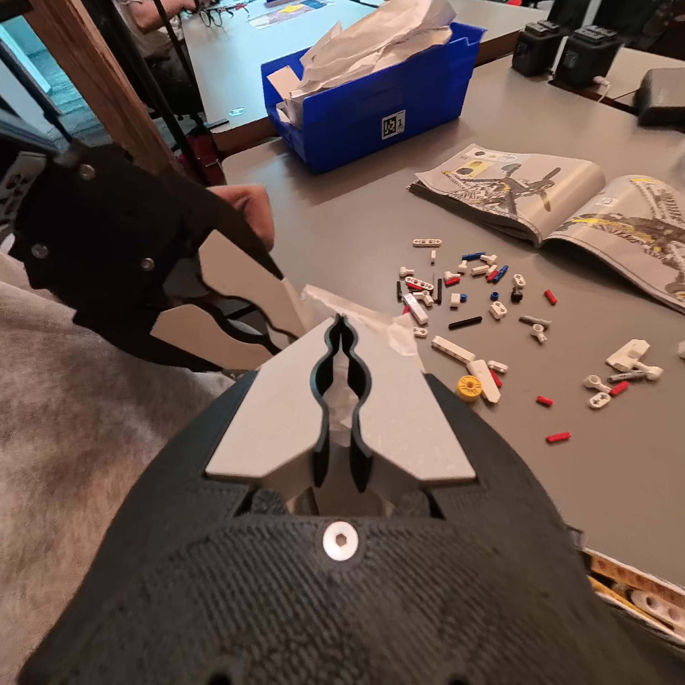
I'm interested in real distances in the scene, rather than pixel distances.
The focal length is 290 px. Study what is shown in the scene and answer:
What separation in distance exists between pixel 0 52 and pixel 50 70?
5352mm

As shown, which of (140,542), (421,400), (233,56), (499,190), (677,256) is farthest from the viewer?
(233,56)

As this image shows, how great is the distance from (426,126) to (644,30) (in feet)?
6.900

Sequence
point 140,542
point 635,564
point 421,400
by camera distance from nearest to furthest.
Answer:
1. point 140,542
2. point 421,400
3. point 635,564

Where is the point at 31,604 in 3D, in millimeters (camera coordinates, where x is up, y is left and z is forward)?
(-119, 141, 130)

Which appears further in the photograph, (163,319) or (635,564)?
(635,564)

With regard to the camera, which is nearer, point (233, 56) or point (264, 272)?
point (264, 272)

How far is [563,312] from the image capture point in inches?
10.39

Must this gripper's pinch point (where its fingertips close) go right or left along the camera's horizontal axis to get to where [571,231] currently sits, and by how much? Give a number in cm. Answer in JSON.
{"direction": "right", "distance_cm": 22.7}

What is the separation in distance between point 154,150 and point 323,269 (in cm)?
168.5

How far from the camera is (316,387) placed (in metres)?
0.090

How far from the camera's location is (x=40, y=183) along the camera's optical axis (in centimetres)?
11.9

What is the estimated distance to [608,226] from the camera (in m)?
0.279

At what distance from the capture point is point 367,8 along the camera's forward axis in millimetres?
898

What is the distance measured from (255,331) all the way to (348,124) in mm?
335

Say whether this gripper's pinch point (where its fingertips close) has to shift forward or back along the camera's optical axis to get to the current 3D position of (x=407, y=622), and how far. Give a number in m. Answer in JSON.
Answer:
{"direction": "back", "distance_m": 0.111}

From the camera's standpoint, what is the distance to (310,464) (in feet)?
0.229

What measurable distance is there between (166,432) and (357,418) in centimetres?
18.6

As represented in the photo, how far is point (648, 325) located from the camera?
0.244 m

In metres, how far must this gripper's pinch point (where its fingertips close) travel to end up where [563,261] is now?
0.276

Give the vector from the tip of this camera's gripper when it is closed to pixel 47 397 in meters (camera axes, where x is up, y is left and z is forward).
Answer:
(-0.047, 0.174, 0.017)

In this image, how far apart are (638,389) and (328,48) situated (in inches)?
20.28

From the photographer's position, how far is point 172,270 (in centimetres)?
15.1

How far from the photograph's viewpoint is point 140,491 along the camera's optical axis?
0.061 m

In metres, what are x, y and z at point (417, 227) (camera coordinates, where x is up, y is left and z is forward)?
(0.143, -0.093, 0.357)

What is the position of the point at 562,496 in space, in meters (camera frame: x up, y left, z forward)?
(-0.103, -0.147, 0.192)

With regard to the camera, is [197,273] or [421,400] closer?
[421,400]
